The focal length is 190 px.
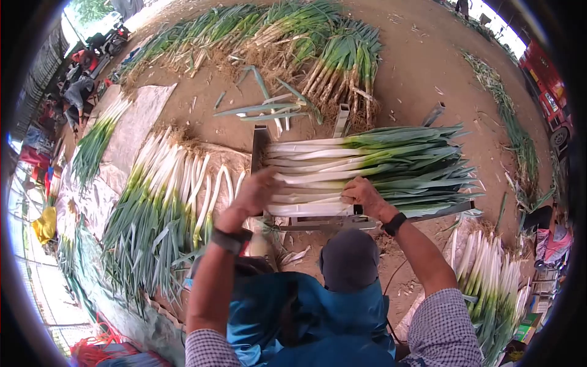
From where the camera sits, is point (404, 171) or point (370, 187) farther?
point (404, 171)

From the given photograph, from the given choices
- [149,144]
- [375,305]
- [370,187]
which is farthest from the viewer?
[149,144]

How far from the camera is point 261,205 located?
1.163ft

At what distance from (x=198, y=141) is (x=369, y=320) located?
3.689 ft

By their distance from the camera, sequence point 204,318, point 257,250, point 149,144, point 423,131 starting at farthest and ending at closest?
point 149,144, point 257,250, point 423,131, point 204,318

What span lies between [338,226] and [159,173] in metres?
0.929

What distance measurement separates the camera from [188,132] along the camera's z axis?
100.2cm

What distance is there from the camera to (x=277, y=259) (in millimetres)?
778

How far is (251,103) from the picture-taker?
3.520 ft

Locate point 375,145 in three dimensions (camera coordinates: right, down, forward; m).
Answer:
(0.268, -0.122, 0.564)

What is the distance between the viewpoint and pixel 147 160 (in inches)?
35.70

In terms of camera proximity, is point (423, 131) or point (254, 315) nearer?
point (254, 315)

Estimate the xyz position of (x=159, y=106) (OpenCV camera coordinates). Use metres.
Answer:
(-1.054, -0.598, 1.116)

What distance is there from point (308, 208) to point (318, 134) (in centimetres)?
55.1

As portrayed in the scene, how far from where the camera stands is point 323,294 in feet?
1.276

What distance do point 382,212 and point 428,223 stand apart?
674 millimetres

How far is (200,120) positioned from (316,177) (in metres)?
0.877

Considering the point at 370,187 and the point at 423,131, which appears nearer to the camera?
the point at 370,187

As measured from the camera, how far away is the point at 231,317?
31.9 centimetres

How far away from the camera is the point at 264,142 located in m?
0.631

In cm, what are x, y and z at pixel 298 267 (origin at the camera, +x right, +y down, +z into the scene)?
(2.6, 37.0, 77.0)

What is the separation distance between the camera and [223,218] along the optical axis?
1.044ft

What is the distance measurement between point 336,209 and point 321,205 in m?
0.045
